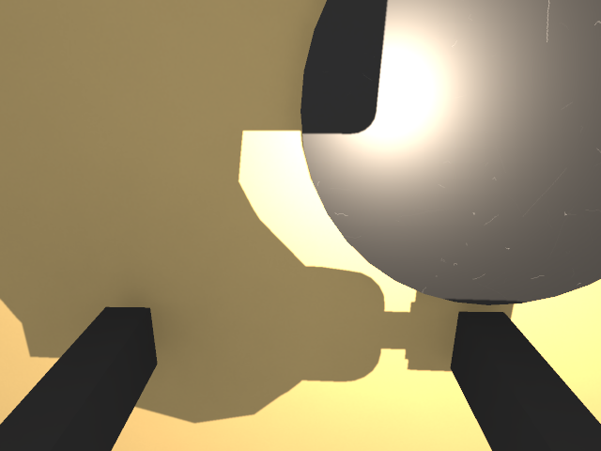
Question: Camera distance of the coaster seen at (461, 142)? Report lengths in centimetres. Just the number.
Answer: 8.8

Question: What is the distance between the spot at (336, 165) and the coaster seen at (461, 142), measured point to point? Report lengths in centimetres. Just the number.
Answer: 2.7

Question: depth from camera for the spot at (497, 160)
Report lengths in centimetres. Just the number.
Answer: 8.9

